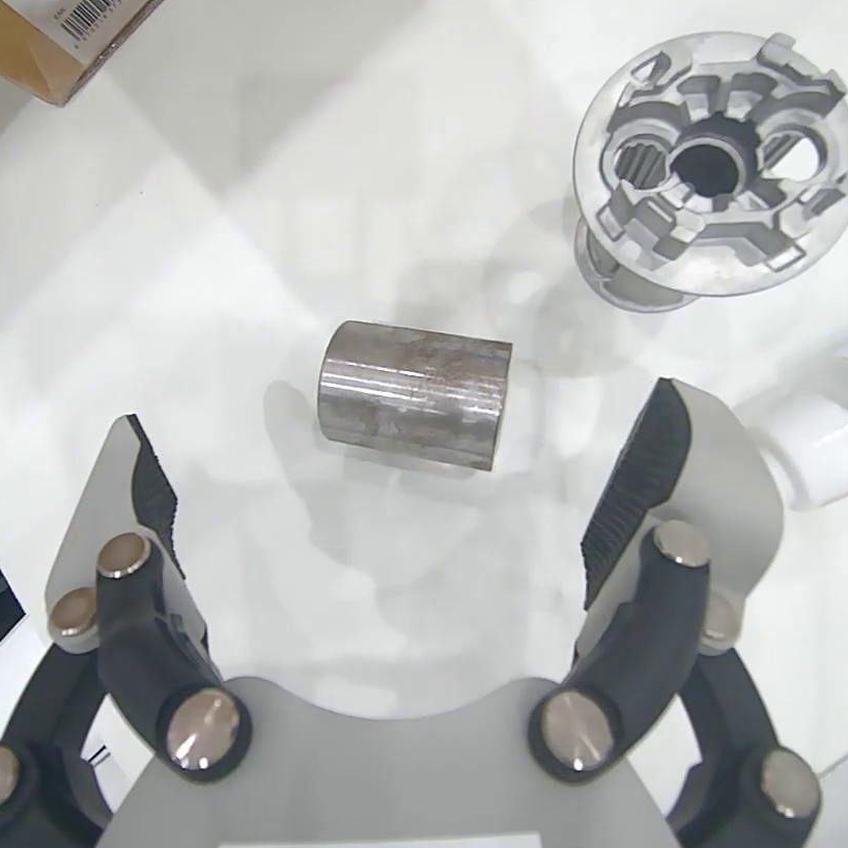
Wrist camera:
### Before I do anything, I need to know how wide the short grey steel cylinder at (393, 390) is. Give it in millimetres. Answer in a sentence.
The estimated width of the short grey steel cylinder at (393, 390) is 34 mm.

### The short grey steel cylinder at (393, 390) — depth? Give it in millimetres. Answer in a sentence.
The short grey steel cylinder at (393, 390) has a depth from the camera of 132 mm.

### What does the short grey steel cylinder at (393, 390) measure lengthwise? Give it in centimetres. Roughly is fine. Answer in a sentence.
The physical length of the short grey steel cylinder at (393, 390) comes to roughly 5 cm.

